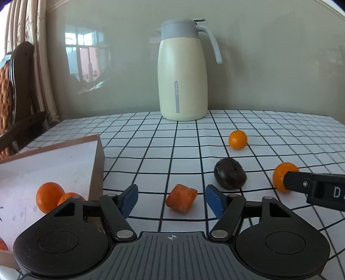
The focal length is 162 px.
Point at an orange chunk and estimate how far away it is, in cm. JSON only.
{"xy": [181, 200], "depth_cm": 15.5}
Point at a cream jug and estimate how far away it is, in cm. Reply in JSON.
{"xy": [183, 71], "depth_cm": 35.3}
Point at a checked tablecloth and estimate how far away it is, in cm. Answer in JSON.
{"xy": [151, 151], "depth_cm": 29.0}
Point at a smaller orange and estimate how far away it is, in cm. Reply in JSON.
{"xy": [238, 139], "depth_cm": 25.9}
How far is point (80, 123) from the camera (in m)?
0.48
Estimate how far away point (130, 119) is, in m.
0.46
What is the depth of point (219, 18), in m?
0.38
